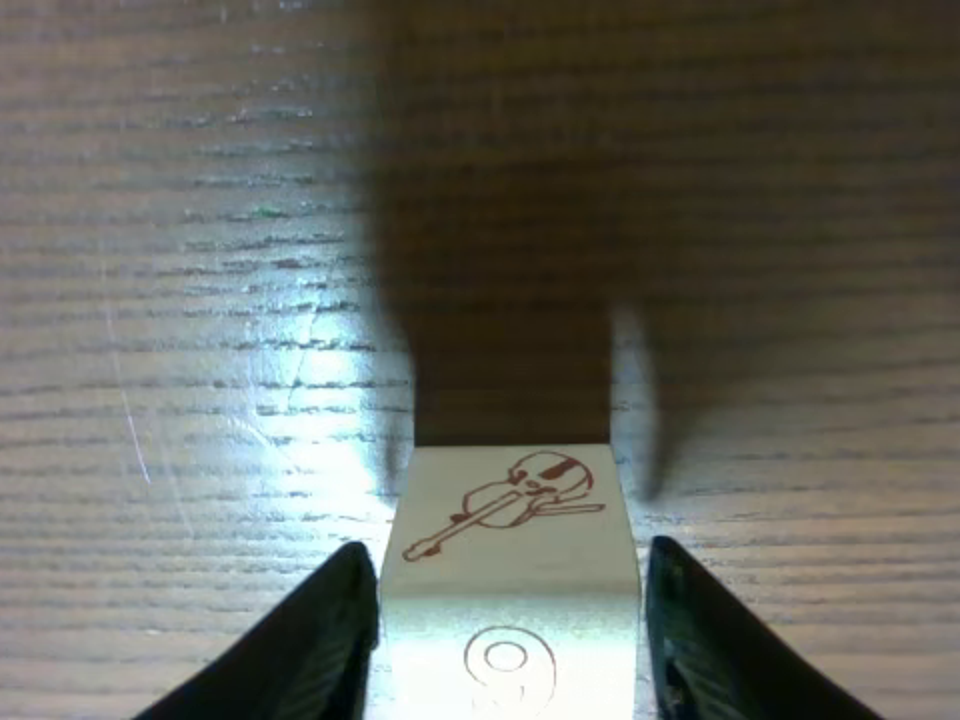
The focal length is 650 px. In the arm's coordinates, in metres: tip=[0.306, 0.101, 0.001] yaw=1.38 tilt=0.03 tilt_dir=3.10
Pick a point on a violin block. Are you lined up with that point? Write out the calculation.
Violin block: pixel (511, 583)
Spot straight below the gripper: (496, 595)
Offset right in the picture: about 0.002 m
Offset up in the picture: about 0.016 m
Picture right, in the arm's axes = (cos(yaw), sin(yaw)) = (cos(1.38), sin(1.38)) = (0.190, 0.982)
Picture up, in the arm's axes = (-sin(yaw), cos(yaw)) = (-0.982, 0.190)
Move = offset right * picture right + offset up * picture up = 0.002 * (0.190, 0.982) + 0.016 * (-0.982, 0.190) = (-0.015, 0.005) m
Target = tip + move = (0.306, 0.101) + (-0.015, 0.005) = (0.291, 0.106) m
Distance to move = sqrt((-0.015)^2 + 0.005^2) = 0.016 m
Lined up (within 0.02 m)? 0.016 < 0.02, so yes
